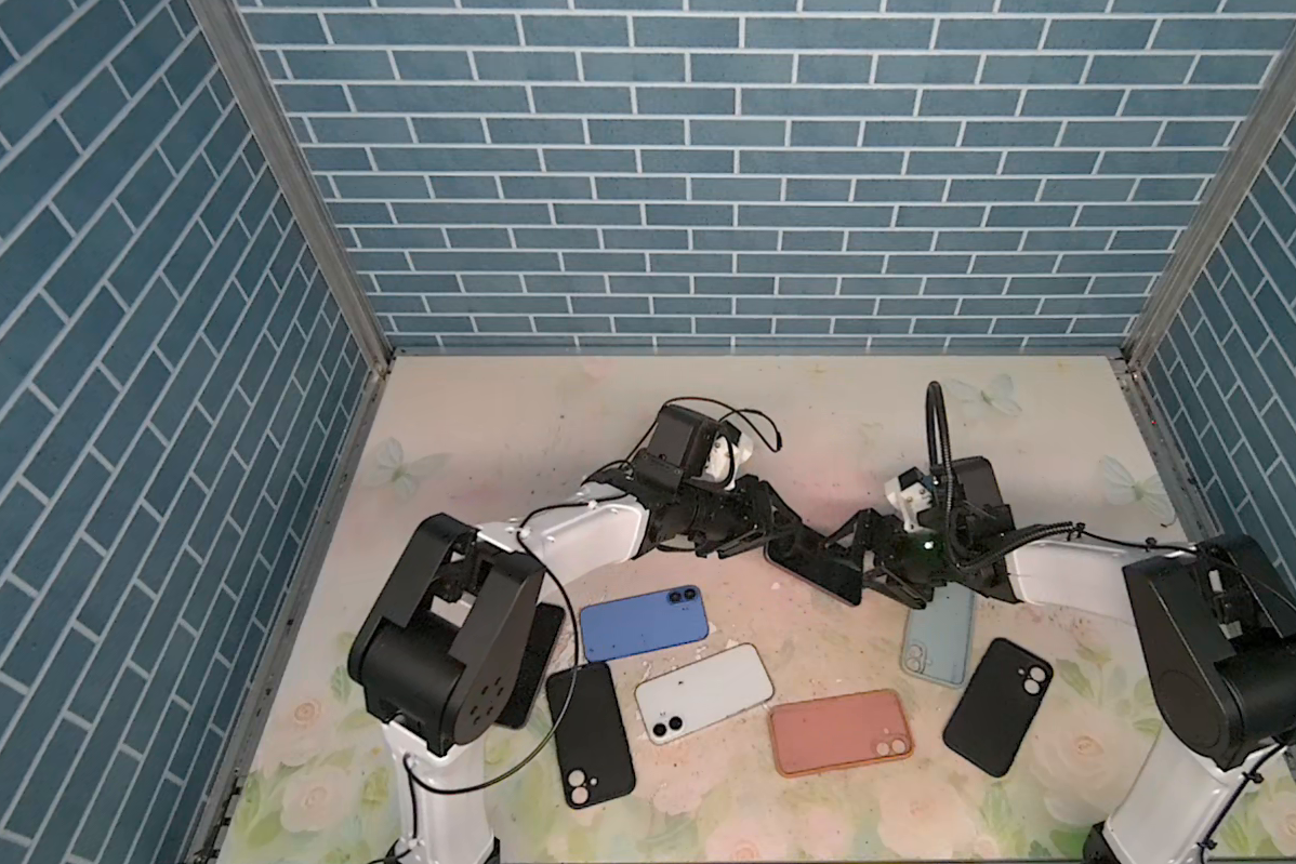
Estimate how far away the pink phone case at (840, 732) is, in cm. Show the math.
True span ≈ 15.5 cm
Opposite edges: (770, 740), (910, 723)
Span in pixels = √((910 − 770)² + (740 − 723)²) = 141 px
Focal length ≈ 800 px
Distance from the camera = focal length × true span ÷ span in pixels = 800 × 15.5 ÷ 141 = 87.9 cm
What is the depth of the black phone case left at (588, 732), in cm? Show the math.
True span ≈ 14.4 cm
Opposite edges: (573, 665), (604, 800)
Span in pixels = √((604 − 573)² + (800 − 665)²) = 139 px
Distance from the camera = focal length × true span ÷ span in pixels = 800 × 14.4 ÷ 139 = 82.9 cm
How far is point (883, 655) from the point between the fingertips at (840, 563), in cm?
11.6
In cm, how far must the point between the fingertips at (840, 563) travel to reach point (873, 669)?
12.7
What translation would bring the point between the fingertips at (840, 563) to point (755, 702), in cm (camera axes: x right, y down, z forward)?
-10.4, 14.2, -7.3
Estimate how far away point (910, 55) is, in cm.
91.4
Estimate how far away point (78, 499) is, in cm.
68.7
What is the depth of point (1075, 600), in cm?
64.1
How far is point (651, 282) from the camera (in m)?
1.169
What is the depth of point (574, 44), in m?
0.906
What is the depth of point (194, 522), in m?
0.842
